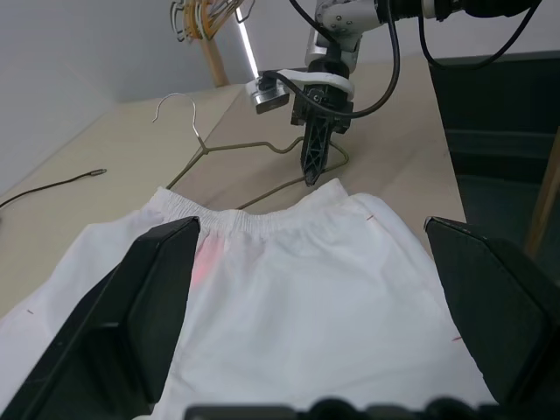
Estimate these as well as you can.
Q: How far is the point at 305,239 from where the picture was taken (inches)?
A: 13.6in
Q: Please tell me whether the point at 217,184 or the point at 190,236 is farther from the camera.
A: the point at 217,184
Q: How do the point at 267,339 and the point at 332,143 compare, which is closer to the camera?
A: the point at 267,339
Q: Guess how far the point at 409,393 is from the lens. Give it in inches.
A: 8.7in
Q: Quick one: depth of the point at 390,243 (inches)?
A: 12.3in
